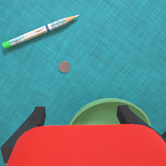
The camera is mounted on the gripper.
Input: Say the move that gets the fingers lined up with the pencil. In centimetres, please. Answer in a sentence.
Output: Lining up the fingers on the pencil means moving them 5.5 centimetres left and 6.5 centimetres up.
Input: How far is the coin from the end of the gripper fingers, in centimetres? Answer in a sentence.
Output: The coin lies roughly 11.1 centimetres from the fingertips.
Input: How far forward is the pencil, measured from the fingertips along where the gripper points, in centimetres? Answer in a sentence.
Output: The gripper's remaining advance to be level with the pencil is 10.3 centimetres.
